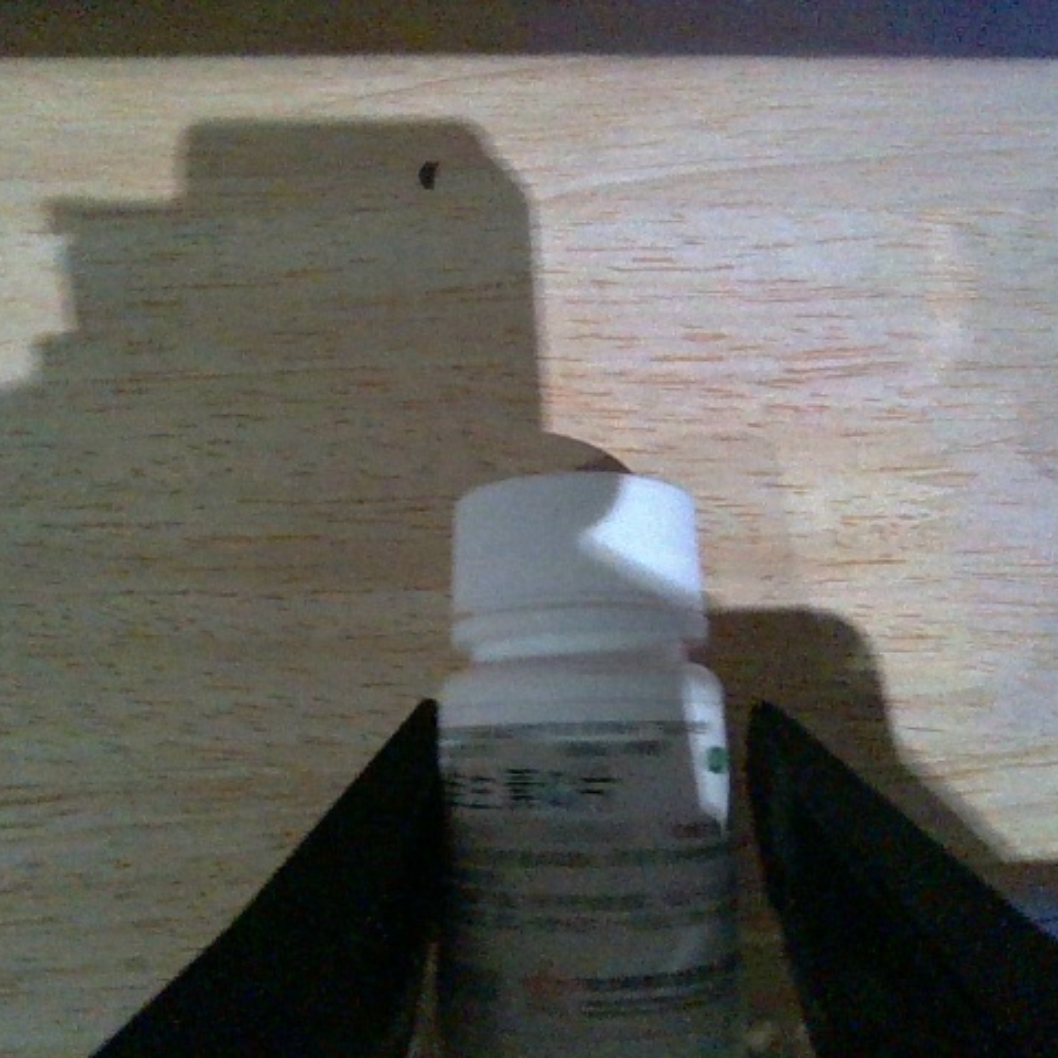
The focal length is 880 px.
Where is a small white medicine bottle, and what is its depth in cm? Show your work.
Pixel: (589, 946)
Edges: (441, 764), (726, 764)
Size in the image = 726 - 441 = 285 px
True size: about 2.7 cm
Distance from the camera = focal length * true size / size in the image = 880 * 2.7 / 285 = 8.3 cm
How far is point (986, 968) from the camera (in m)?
0.062
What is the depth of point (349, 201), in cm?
11.8
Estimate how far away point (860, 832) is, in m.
0.077
